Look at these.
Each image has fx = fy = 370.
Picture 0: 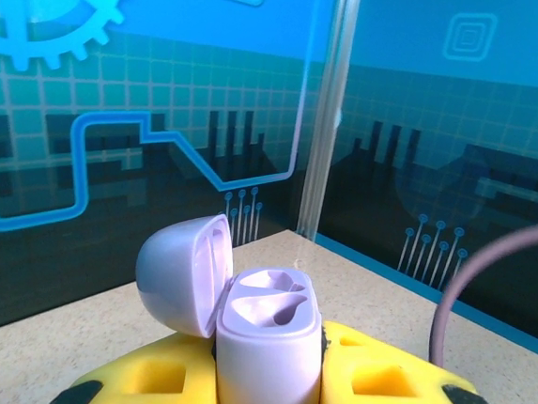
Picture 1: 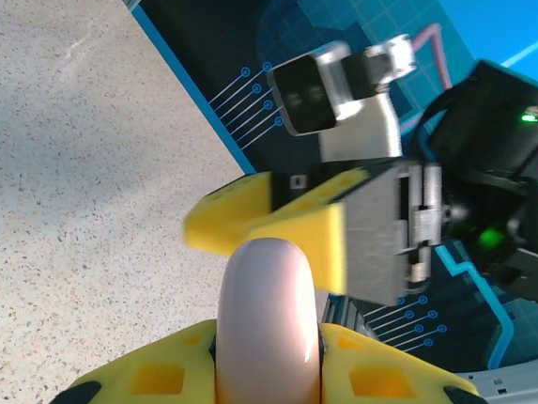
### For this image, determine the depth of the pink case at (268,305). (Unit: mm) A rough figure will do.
67

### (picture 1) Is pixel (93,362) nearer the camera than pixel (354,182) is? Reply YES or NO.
NO

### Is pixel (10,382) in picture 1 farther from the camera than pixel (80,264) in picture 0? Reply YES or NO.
NO

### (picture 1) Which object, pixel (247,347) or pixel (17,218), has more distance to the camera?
pixel (17,218)

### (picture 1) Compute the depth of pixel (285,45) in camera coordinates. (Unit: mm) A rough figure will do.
650

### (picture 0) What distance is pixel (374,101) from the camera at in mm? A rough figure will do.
789

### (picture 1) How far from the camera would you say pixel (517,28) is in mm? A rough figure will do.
546

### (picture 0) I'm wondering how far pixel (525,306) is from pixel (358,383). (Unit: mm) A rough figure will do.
747

